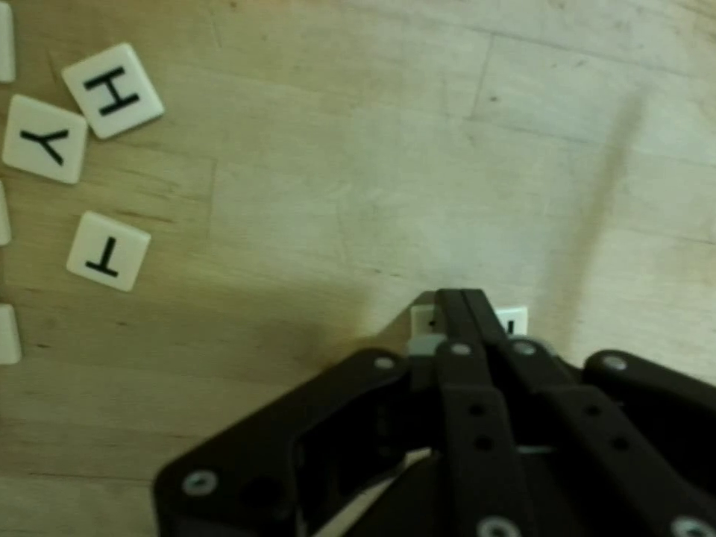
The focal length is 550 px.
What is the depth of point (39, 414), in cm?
17.5
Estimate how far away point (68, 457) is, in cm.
18.2
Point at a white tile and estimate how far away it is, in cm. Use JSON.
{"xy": [110, 86], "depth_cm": 13.9}
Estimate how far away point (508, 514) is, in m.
0.071
